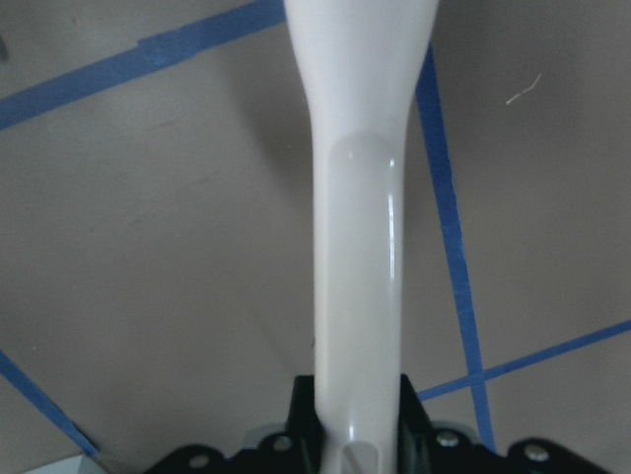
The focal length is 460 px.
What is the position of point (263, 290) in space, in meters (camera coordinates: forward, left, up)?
(0.233, 0.027, -0.027)

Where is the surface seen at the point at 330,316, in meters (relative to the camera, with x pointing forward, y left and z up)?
(0.128, -0.004, -0.022)

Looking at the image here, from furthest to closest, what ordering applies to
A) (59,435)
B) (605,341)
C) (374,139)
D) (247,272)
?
(605,341) > (59,435) > (247,272) > (374,139)

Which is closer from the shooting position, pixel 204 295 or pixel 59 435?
pixel 204 295

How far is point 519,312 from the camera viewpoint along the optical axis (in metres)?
0.272

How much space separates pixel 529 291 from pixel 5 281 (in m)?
0.271

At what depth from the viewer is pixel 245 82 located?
179 mm

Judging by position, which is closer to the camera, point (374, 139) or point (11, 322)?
point (374, 139)

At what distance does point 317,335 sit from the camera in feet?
0.439

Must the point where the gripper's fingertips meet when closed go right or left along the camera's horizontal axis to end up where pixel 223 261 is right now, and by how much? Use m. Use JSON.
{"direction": "left", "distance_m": 0.057}

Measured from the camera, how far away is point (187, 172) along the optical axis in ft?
0.638

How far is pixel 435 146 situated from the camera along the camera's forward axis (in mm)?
207

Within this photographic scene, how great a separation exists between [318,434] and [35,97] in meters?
0.157

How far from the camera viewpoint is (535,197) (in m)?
0.230

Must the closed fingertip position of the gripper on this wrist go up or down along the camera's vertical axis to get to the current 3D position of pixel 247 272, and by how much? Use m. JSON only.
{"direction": "up", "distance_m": 0.041}

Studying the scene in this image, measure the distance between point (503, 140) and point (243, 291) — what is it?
144 mm

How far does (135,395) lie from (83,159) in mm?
140

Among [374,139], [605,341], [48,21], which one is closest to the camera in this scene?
[374,139]

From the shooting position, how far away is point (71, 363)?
0.781 ft

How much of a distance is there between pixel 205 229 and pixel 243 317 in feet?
0.183

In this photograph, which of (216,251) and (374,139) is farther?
(216,251)

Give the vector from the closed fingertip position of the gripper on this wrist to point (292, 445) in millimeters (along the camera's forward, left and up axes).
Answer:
(-49, 18, 7)

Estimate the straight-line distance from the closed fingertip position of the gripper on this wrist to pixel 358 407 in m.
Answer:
0.033

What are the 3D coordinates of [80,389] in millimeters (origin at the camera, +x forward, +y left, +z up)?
(248, 129, -82)

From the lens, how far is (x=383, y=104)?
4.80 inches

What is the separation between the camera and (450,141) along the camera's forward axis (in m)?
0.207

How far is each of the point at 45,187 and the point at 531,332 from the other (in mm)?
274
